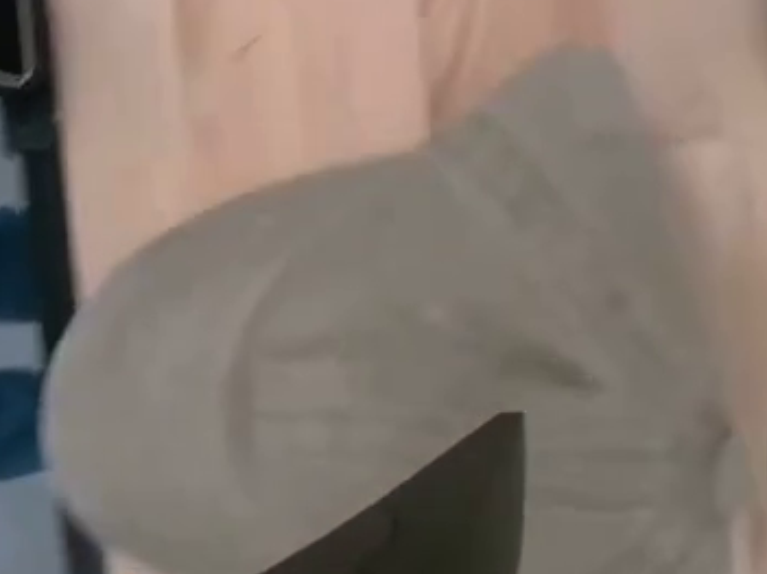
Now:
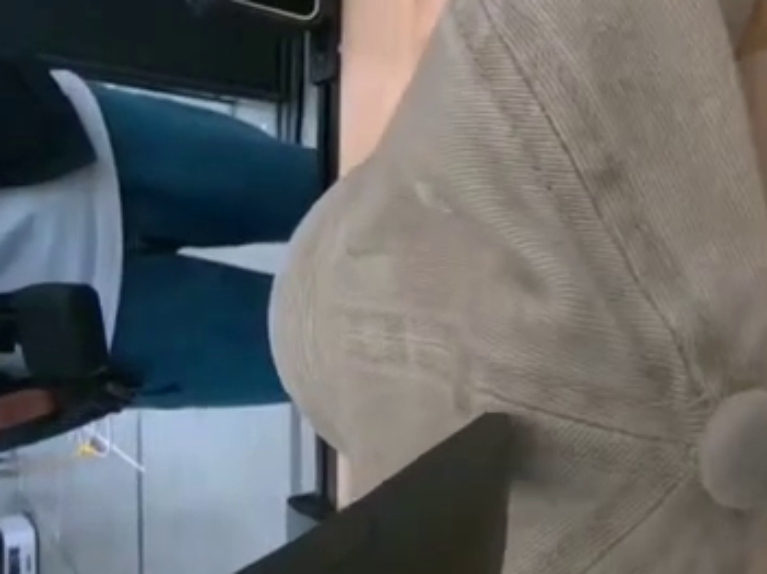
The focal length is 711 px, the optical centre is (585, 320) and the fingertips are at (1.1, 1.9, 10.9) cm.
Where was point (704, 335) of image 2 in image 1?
[702, 400]
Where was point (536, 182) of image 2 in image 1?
[567, 302]
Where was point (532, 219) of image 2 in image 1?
[564, 317]
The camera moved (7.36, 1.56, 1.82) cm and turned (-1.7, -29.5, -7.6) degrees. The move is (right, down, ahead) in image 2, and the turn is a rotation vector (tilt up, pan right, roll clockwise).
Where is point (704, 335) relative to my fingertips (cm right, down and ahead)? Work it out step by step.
In image 1: (702, 400)
Lens distortion: small
With the camera's turn undone = (702, 400) rotated by (1.7, 29.5, 7.6) degrees = (1139, 444)
Disparity in x = 1139 − 704 = 435 px
Pixels from centre = 1139 − 585 = 554 px
Depth = (focal length × move right − pixels from centre × move ahead) / disparity = (711 × 7.36 − 554 × 1.82) / 435 = (5232.96 − 1008.28) / 435 = 4224.68 / 435 = 9.7 cm
Right of the camera = (x − centre x) × depth / focal length = (704 − 585) × 9.7 / 711 = 1.6 cm
Down from the camera = (y − centre y) × depth / focal length = (335 − 320) × 9.7 / 711 = 0.2 cm
From the fingertips = (right, down, depth) − fingertips = (1.6, 0.2, 9.7) − (1.1, 1.9, 10.9) = (0.5, -1.7, -1.2) cm
Would the fingertips close on that exact spot? no
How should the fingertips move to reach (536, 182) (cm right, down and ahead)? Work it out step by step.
In image 1: (567, 302)
Lens distortion: small
With the camera's turn undone = (567, 302) rotated by (1.7, 29.5, 7.6) degrees = (968, 301)
Disparity in x = 968 − 536 = 432 px
Pixels from centre = 968 − 585 = 383 px
Depth = (focal length × move right − pixels from centre × move ahead) / disparity = (711 × 7.36 − 383 × 1.82) / 432 = (5232.96 − 697.06) / 432 = 4535.9 / 432 = 10.5 cm
Right of the camera = (x − centre x) × depth / focal length = (536 − 585) × 10.5 / 711 = -0.7 cm
Down from the camera = (y − centre y) × depth / focal length = (182 − 320) × 10.5 / 711 = -2.0 cm
From the fingertips = (right, down, depth) − fingertips = (-0.7, -2.0, 10.5) − (1.1, 1.9, 10.9) = (-1.8, -3.9, -0.4) cm
Would the fingertips close on that exact spot? no
